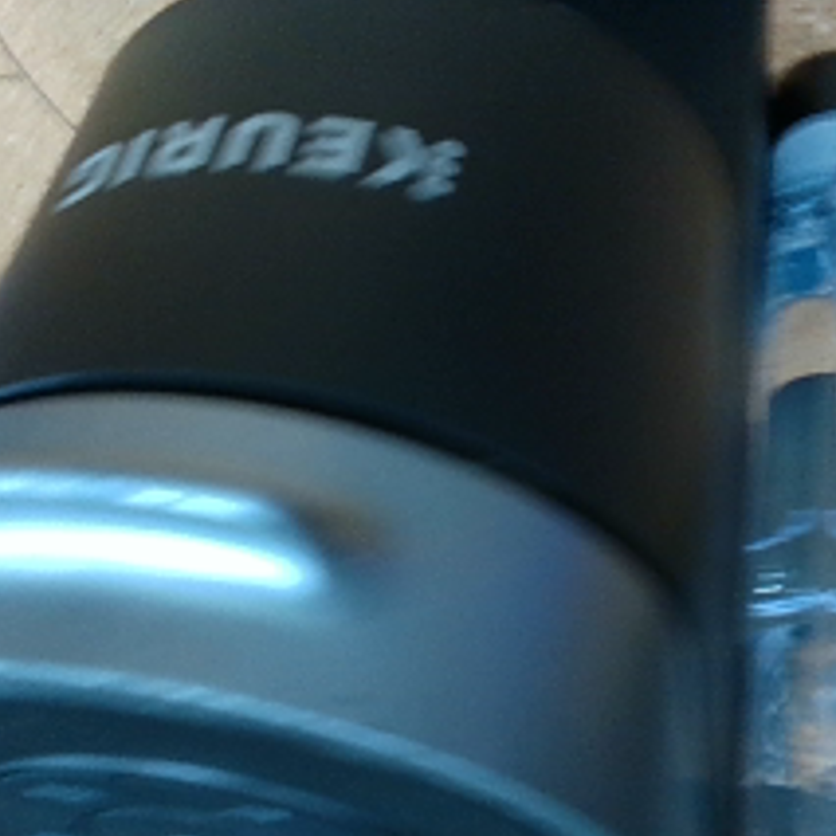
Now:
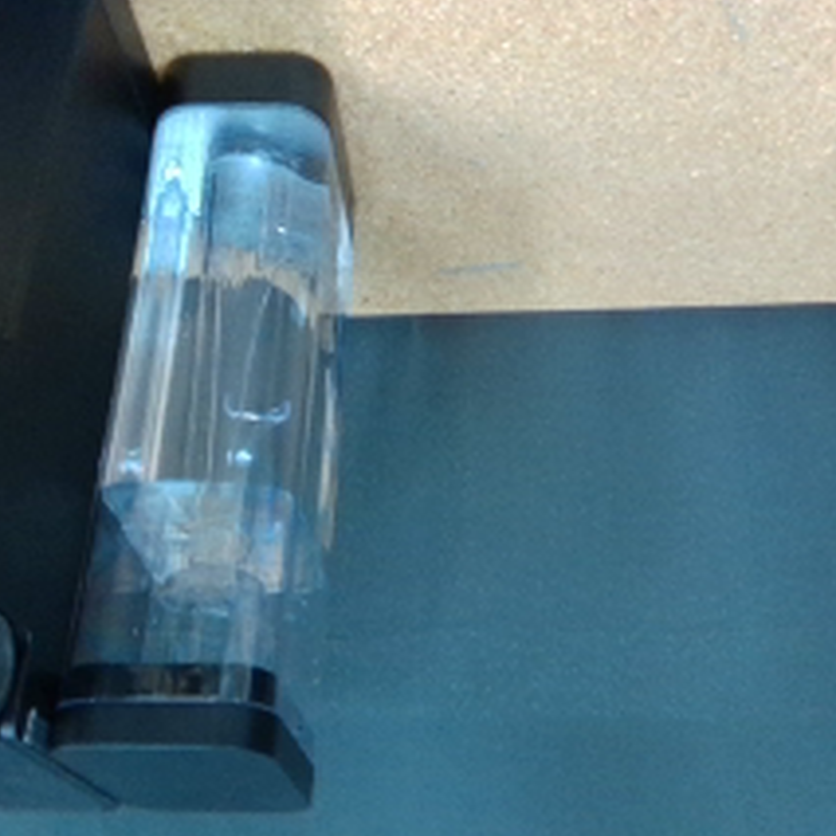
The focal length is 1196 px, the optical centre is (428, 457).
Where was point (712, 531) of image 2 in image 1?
out of view
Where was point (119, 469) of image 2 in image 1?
[779, 598]
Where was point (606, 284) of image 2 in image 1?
out of view
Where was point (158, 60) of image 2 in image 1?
[780, 63]
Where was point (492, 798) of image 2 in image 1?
out of view
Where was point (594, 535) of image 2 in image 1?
out of view
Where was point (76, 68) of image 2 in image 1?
[749, 34]
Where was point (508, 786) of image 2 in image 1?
out of view
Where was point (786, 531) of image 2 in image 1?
out of view
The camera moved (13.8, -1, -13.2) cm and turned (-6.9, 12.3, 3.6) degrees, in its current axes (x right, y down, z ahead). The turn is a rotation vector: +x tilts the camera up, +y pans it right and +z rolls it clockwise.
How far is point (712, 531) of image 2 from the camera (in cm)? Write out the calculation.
In image 1: out of view, so can't triangulate
Depth ≈ 64.0 cm
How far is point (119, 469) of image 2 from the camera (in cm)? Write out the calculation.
In image 1: (779, 598)
Lens distortion: small
Corrected for the turn = (779, 598) rotated by (6.9, -12.3, -3.6) degrees = (515, 437)
Shift in x = 515 - 119 = 396 px
Pixels from centre = 515 - 428 = 87 px
Depth = (focal length · move right - pixels from centre · move ahead) / shift = (1196 · 13.8 - 87 · (-13.2)) / 396 = (16504.8 - (-1148.4)) / 396 = 17653.2 / 396 = 44.6 cm
